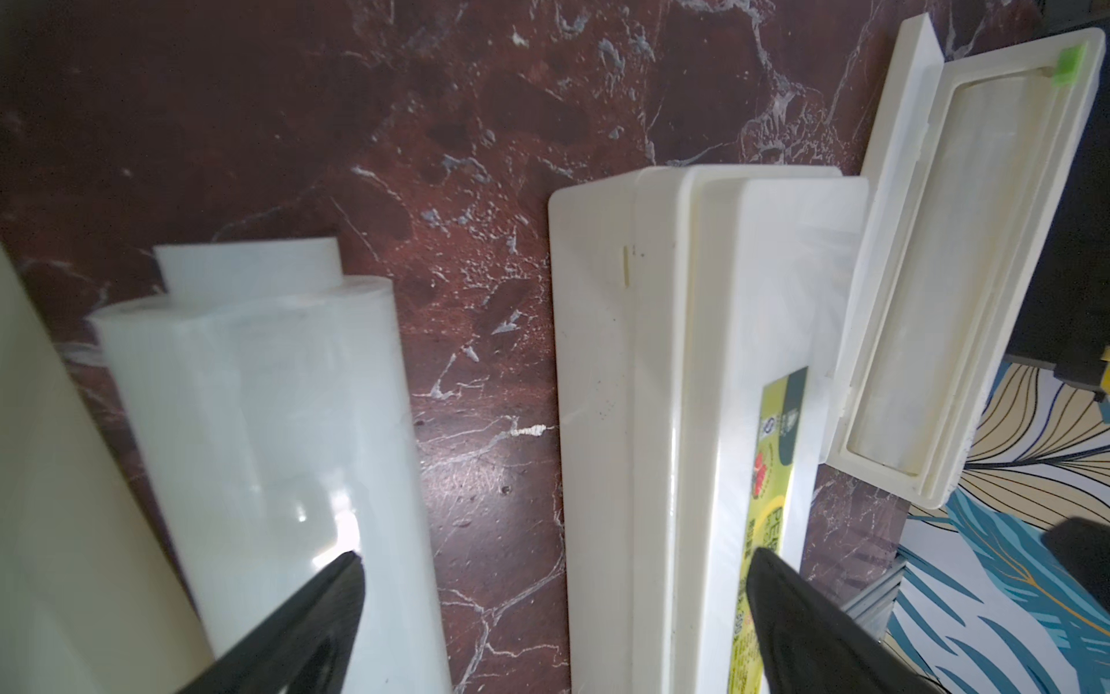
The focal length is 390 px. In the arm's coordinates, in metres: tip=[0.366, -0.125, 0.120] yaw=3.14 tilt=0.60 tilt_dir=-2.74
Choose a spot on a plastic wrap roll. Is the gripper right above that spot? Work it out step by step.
Plastic wrap roll: at (256, 365)
Going straight down, the gripper lands at: (436, 416)
Offset right in the picture ≈ -0.054 m
Offset up in the picture ≈ 0.047 m
Picture right, in the arm's axes = (cos(yaw), sin(yaw)) = (cos(3.14), sin(3.14)) = (-1.000, 0.002)
Picture up, in the arm's axes = (-sin(yaw), cos(yaw)) = (-0.002, -1.000)
Move = offset right · picture right + offset up · picture up = -0.054 · (-1.000, 0.002) + 0.047 · (-0.002, -1.000) = (0.054, -0.047) m
New position = tip + move = (0.366, -0.125) + (0.054, -0.047) = (0.420, -0.172) m
Length of the move = √(0.054² + (-0.047)²) = 0.072 m
Lined up (within 0.02 m)? 0.072 ≥ 0.02, so no
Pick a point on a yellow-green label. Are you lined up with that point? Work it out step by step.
Yellow-green label: at (780, 408)
Going straight down, the gripper lands at: (436, 416)
Offset right in the picture ≈ 0.096 m
Offset up in the picture ≈ 0.017 m
Picture right, in the arm's axes = (cos(yaw), sin(yaw)) = (cos(3.14), sin(3.14)) = (-1.000, 0.002)
Picture up, in the arm's axes = (-sin(yaw), cos(yaw)) = (-0.002, -1.000)
Move = offset right · picture right + offset up · picture up = 0.096 · (-1.000, 0.002) + 0.017 · (-0.002, -1.000) = (-0.096, -0.017) m
New position = tip + move = (0.366, -0.125) + (-0.096, -0.017) = (0.270, -0.142) m
Length of the move = √((-0.096)² + (-0.017)²) = 0.097 m
Lined up (within 0.02 m)? 0.097 ≥ 0.02, so no
